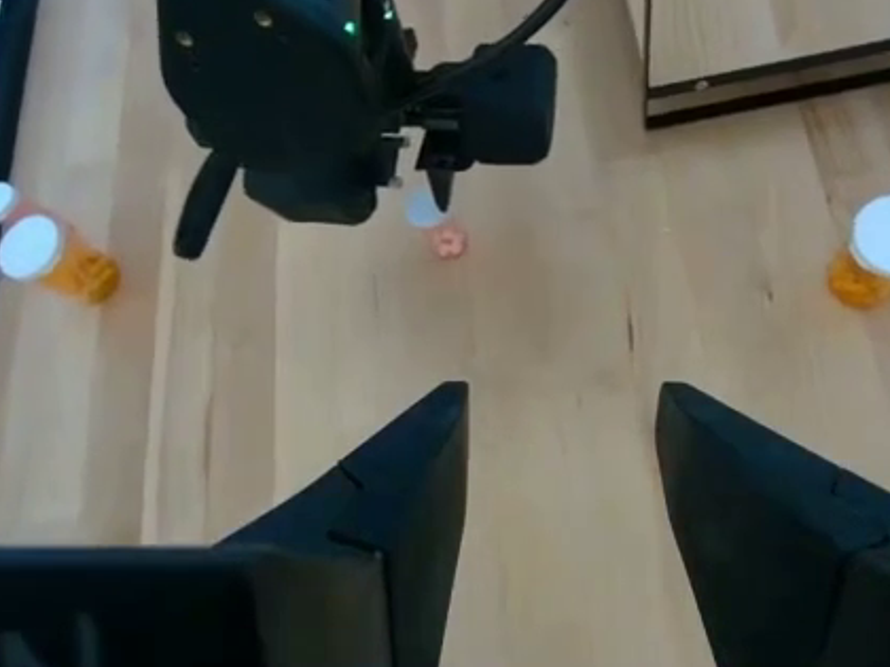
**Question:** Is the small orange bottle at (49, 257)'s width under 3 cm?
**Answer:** No.

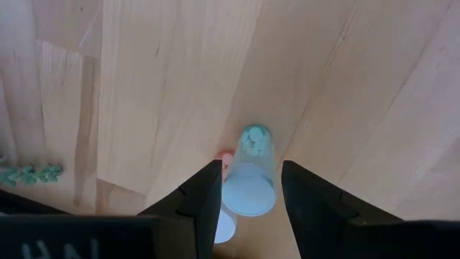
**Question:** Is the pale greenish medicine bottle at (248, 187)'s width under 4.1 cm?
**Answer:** Yes.

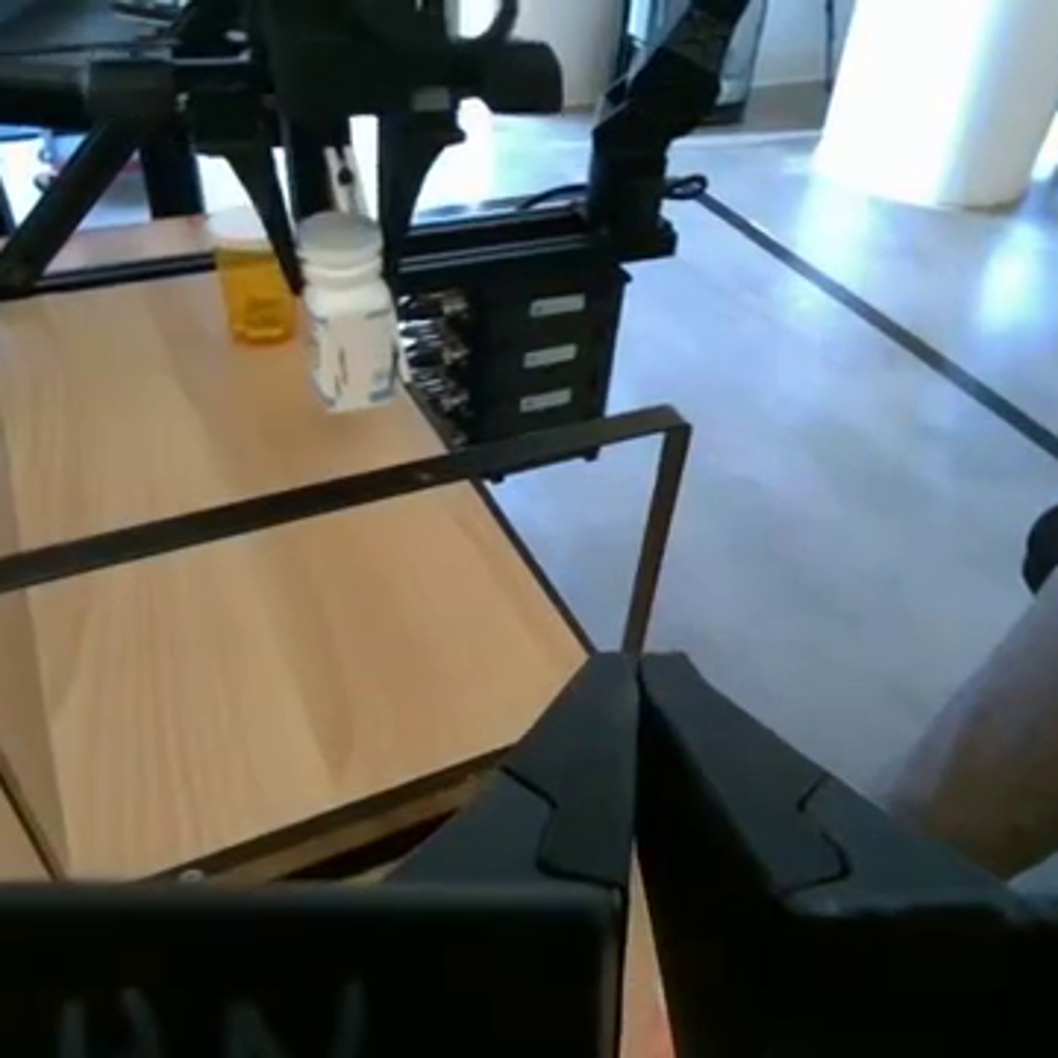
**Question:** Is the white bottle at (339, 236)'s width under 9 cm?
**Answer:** Yes.

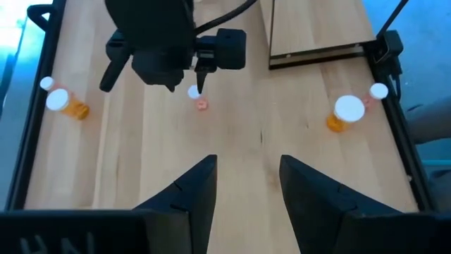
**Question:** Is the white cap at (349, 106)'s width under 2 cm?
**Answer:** No.

